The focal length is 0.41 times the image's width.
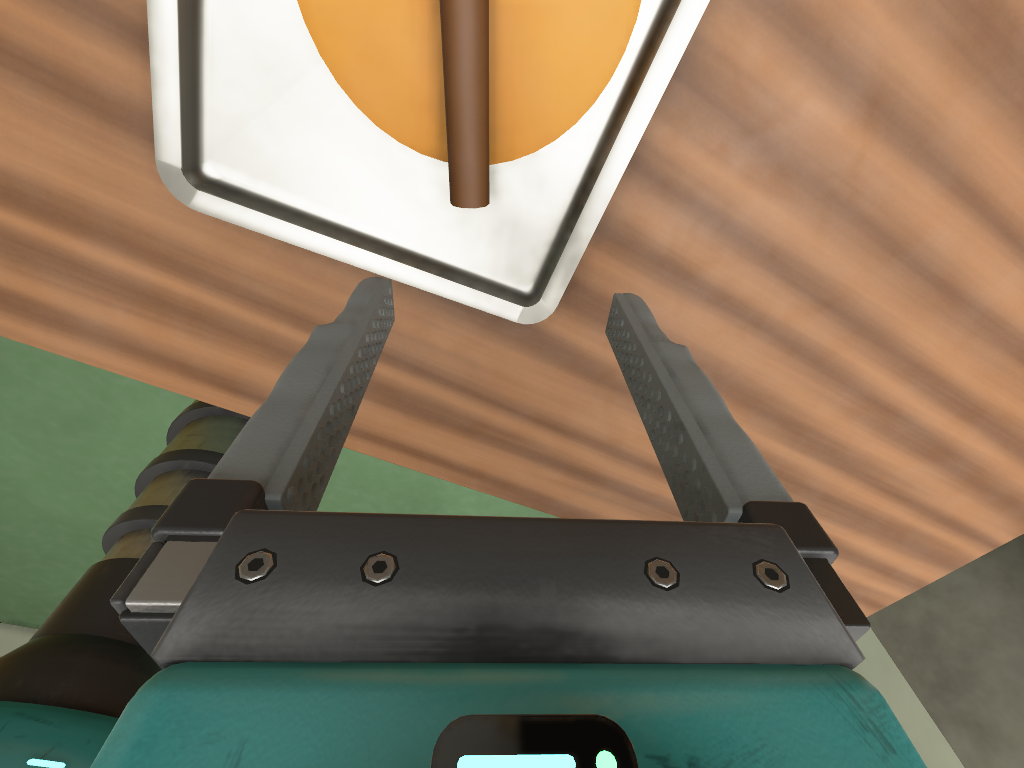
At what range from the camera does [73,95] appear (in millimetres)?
214

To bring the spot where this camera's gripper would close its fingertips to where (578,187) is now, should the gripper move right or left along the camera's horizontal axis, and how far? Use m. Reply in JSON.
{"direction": "right", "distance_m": 0.040}

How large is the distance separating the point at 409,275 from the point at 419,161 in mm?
60

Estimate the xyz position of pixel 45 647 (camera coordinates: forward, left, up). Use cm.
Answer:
(29.7, 31.5, -17.8)

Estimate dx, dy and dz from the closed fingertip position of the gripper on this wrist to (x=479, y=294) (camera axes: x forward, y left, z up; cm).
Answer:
(9.5, 1.6, 2.4)

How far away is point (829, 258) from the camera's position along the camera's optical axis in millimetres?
273

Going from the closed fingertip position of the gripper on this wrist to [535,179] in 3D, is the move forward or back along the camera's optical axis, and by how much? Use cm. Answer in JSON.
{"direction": "forward", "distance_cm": 7.4}

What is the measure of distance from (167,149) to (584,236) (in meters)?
0.212

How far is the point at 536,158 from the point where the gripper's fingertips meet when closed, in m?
0.114

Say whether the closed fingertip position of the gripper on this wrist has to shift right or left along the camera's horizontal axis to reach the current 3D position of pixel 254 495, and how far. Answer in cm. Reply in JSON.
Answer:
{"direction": "left", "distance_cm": 4.0}

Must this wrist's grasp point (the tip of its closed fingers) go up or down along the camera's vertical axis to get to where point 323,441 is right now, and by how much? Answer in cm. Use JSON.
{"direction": "down", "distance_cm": 4.2}

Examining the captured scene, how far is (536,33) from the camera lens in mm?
194

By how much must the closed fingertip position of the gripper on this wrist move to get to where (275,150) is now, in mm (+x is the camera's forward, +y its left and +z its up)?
(62, 119, 92)

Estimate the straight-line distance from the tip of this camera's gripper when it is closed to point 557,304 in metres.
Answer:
0.107

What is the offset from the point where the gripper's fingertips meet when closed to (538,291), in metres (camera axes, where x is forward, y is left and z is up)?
(0.106, -0.020, 0.028)

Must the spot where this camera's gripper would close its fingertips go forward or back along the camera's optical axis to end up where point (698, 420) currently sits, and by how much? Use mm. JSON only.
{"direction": "back", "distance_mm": 63}

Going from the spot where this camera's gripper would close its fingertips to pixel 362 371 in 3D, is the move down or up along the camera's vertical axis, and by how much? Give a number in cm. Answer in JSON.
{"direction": "down", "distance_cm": 2.6}

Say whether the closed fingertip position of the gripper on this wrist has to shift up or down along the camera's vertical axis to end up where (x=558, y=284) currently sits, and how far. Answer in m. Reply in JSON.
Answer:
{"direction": "up", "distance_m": 0.029}

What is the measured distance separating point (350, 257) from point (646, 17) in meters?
0.186

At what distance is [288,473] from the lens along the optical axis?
0.081 metres
